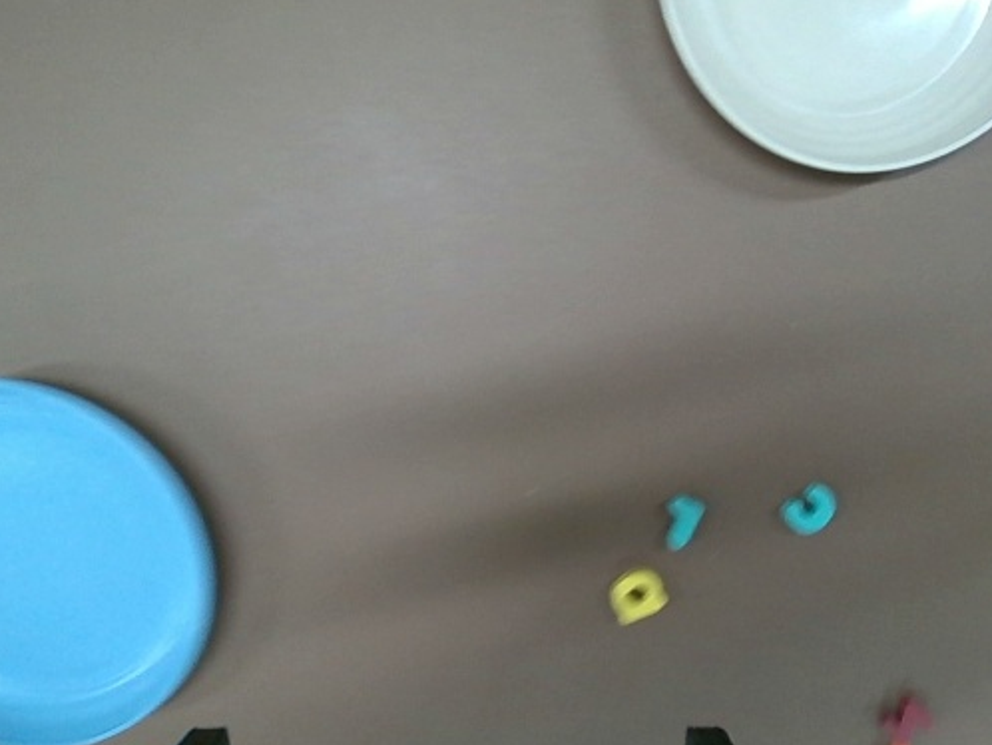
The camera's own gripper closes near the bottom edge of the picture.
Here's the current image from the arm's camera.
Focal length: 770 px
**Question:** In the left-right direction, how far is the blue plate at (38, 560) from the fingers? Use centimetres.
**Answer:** Left: 23.6 cm.

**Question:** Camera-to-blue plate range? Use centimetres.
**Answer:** 40.1 cm.

